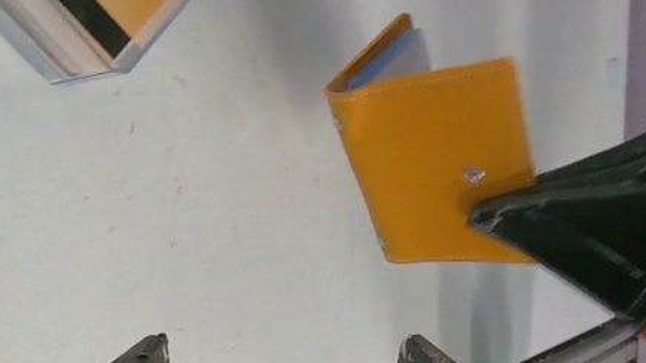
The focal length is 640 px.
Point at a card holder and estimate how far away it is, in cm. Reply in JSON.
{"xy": [430, 124], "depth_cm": 27.2}
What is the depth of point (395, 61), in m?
0.31
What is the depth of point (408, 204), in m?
0.30
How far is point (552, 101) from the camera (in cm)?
58.1
